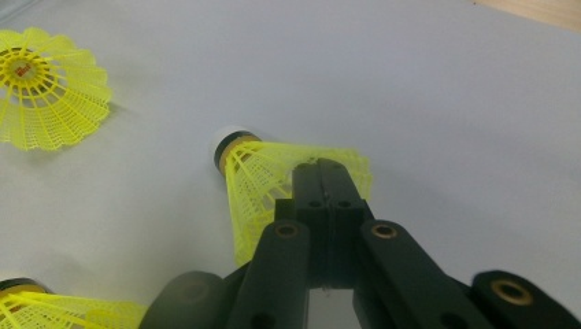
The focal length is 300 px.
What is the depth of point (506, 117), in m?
0.178
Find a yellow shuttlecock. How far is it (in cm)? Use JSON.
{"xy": [55, 92], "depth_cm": 19.3}
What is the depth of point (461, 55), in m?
0.204
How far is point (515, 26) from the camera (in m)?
0.215
